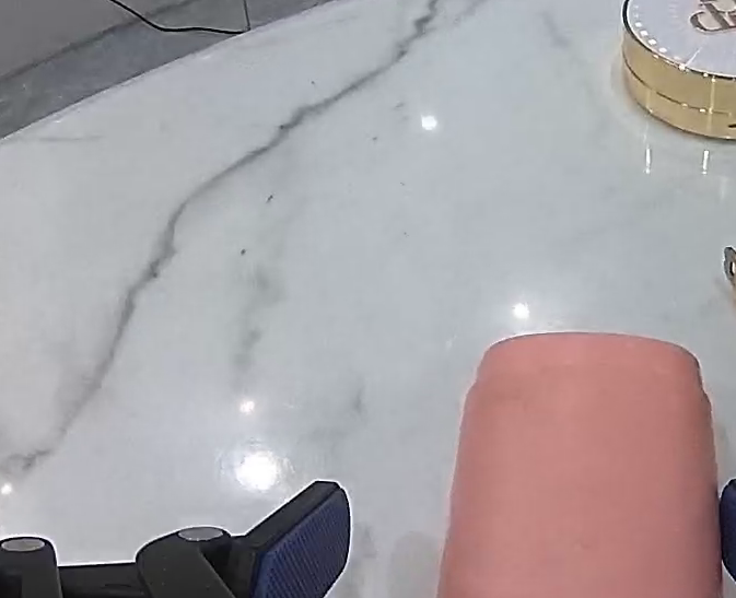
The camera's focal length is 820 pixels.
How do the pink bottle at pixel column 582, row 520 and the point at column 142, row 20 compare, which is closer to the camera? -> the pink bottle at pixel column 582, row 520
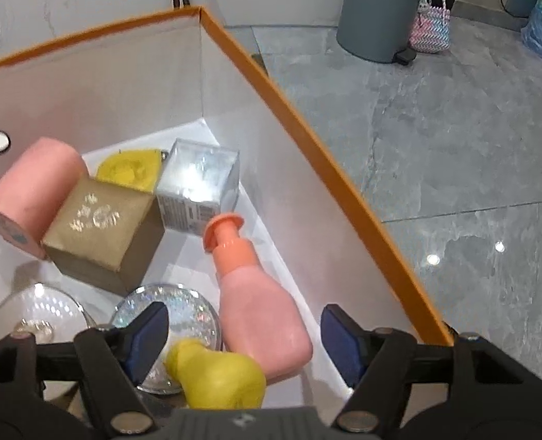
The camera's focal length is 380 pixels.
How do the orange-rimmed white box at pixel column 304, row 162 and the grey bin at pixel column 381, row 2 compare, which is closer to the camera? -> the orange-rimmed white box
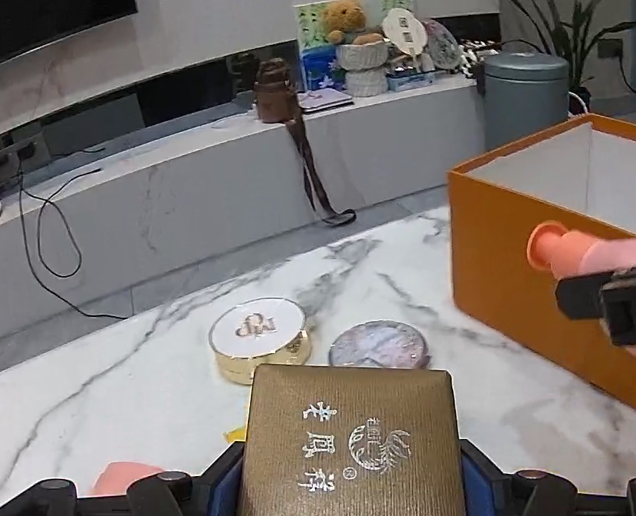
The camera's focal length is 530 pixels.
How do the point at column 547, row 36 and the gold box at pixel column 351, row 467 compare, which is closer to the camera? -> the gold box at pixel column 351, row 467
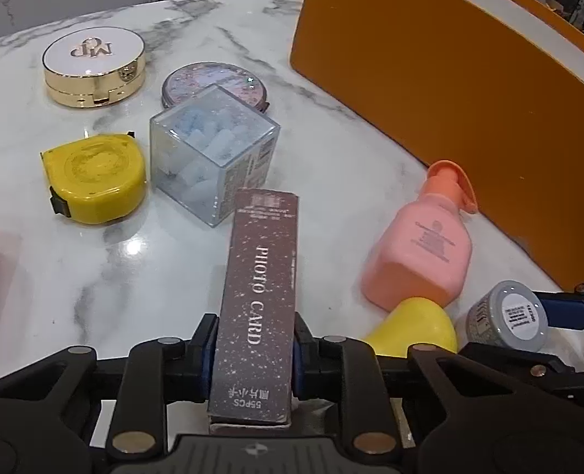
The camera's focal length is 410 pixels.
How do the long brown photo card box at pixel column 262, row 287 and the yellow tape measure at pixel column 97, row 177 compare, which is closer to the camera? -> the long brown photo card box
